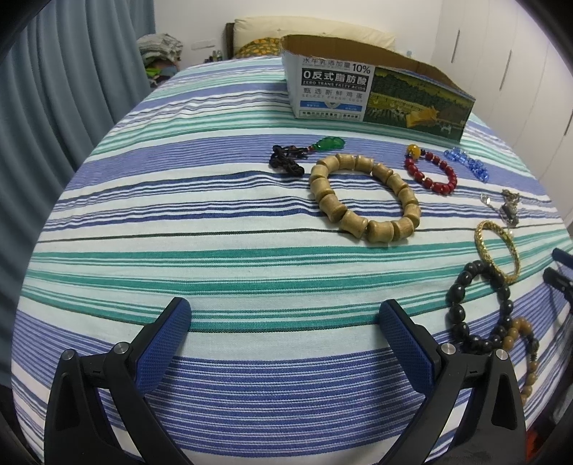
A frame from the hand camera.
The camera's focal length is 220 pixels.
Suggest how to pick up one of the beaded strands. Grip gently, without pulling hard
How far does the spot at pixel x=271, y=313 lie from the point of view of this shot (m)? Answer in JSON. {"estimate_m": 0.109}
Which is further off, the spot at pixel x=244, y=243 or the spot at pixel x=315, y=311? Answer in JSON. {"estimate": "spot at pixel x=244, y=243"}
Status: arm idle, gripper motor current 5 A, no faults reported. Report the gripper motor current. The gripper motor current is 5 A.
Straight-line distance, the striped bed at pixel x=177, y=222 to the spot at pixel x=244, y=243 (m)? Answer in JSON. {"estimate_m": 0.053}
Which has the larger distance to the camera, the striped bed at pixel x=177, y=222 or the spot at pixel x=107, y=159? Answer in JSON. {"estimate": "spot at pixel x=107, y=159"}
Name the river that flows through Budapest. The Danube
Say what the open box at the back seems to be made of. Cardboard
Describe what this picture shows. Several beaded strands and small trinkets lie on a striped cloth near an open box, with dark gripper fingers at the bottom edge.
